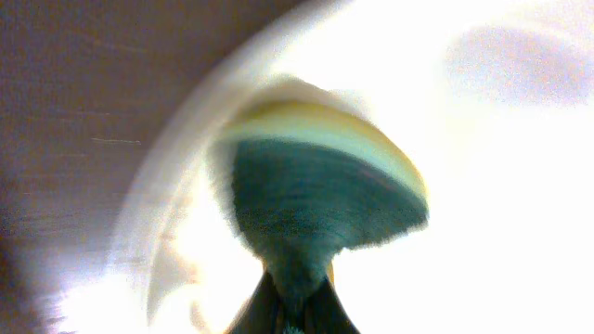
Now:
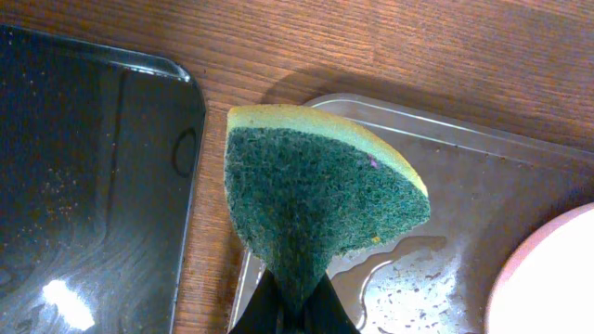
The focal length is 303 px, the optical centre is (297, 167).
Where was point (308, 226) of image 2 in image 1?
moved
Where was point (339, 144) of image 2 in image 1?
moved
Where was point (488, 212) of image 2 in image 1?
out of view
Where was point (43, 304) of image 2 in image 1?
out of view
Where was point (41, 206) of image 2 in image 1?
out of view
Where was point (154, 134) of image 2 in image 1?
out of view
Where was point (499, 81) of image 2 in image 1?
out of view
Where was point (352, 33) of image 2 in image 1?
out of view
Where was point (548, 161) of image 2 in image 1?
out of view
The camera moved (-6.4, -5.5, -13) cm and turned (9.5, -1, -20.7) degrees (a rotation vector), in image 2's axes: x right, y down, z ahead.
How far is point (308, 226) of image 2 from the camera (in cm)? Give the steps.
Match in image 1: it moved, so can't triangulate
Estimated depth ≈ 7.7 cm
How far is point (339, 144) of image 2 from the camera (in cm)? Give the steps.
Match in image 1: it moved, so can't triangulate
Estimated depth ≈ 7.4 cm
